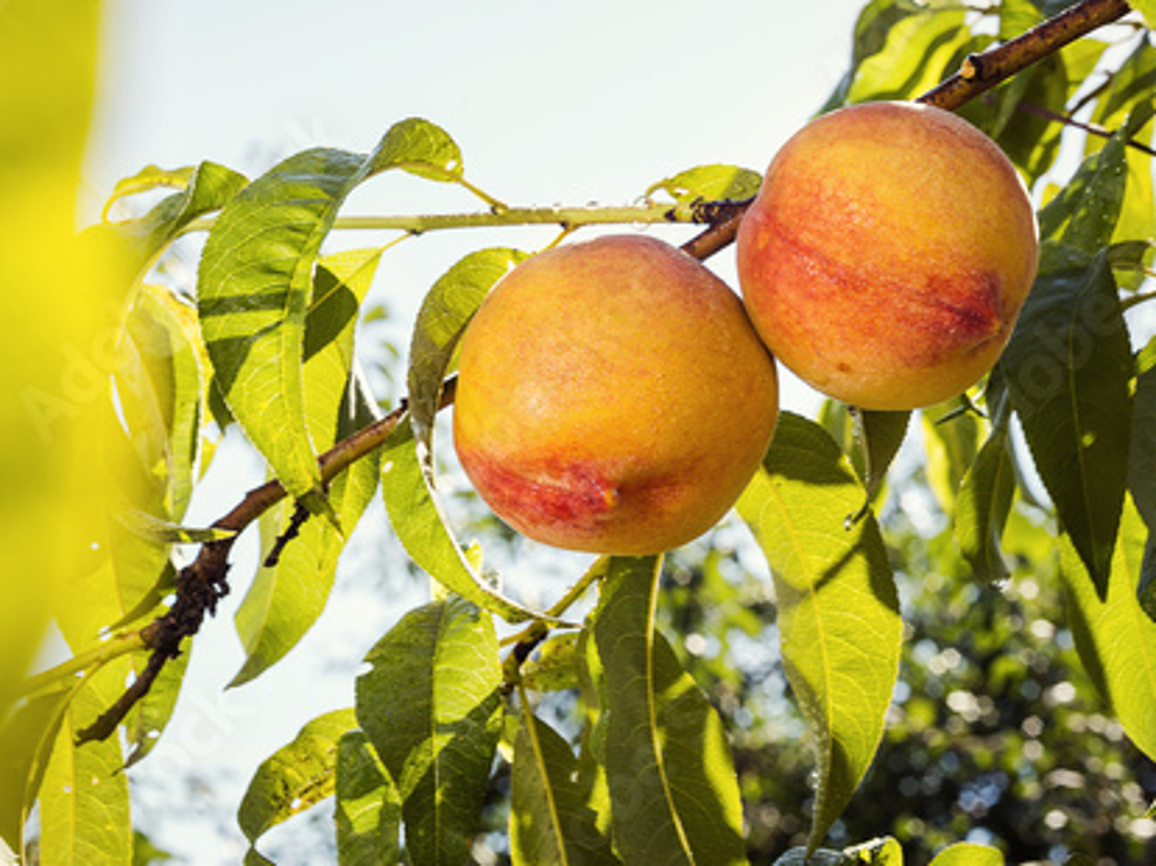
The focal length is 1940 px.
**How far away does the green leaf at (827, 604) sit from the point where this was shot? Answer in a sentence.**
From the viewpoint of this photo, the green leaf at (827, 604) is 18.9 in away.

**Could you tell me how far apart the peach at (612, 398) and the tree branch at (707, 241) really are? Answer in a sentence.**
The 3D distance between the peach at (612, 398) and the tree branch at (707, 241) comes to 2.7 in.

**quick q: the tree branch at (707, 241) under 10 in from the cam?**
No.

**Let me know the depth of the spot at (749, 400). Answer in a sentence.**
From the viewpoint of this photo, the spot at (749, 400) is 16.4 in away.

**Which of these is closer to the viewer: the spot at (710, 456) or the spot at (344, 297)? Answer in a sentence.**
In the depth comparison of the spot at (710, 456) and the spot at (344, 297), the closer one is the spot at (710, 456).

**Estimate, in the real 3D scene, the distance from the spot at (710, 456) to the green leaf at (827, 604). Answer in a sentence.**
The distance of the spot at (710, 456) from the green leaf at (827, 604) is about 3.4 in.

